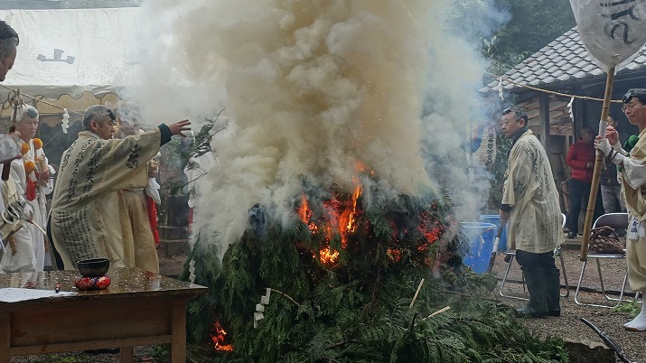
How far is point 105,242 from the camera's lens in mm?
6478

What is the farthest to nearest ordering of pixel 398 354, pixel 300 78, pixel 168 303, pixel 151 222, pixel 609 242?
pixel 609 242
pixel 151 222
pixel 300 78
pixel 398 354
pixel 168 303

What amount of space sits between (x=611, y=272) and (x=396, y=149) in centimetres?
642

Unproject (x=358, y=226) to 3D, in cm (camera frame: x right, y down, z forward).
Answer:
(26, 33, 571)

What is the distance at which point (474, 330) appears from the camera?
5.55 m

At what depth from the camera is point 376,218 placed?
5712 mm

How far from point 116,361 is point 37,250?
1941mm

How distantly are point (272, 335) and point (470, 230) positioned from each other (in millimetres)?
4226

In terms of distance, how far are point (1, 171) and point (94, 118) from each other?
5.31 feet

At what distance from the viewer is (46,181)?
28.2 ft

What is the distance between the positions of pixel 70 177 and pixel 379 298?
2.92 metres

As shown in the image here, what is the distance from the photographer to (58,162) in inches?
544

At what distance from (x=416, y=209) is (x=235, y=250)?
56.3 inches

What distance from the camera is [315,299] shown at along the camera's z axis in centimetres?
542

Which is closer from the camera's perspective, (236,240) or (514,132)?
(236,240)

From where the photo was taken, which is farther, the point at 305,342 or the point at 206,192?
the point at 206,192

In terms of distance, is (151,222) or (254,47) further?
(151,222)

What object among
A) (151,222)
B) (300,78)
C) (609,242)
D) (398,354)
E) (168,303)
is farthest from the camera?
(609,242)

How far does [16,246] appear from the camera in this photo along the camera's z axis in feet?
22.3

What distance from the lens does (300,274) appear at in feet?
18.0

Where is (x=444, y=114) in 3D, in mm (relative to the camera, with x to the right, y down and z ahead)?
(1268, -715, 8052)

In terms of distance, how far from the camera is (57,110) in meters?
11.9

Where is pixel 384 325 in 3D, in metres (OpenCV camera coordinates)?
(0.40, 0.96, 5.18)
